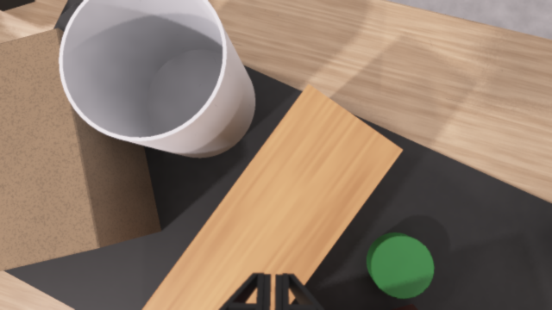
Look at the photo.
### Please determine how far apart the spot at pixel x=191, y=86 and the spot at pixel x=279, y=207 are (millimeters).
144 millimeters

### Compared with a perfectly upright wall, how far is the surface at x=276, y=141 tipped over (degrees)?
90°

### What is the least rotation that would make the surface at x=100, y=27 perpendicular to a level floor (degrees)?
0°

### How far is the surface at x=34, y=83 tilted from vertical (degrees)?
90°

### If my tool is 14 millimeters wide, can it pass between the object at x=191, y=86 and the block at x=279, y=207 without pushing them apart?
Yes

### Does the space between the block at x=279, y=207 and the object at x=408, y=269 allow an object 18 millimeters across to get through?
Yes

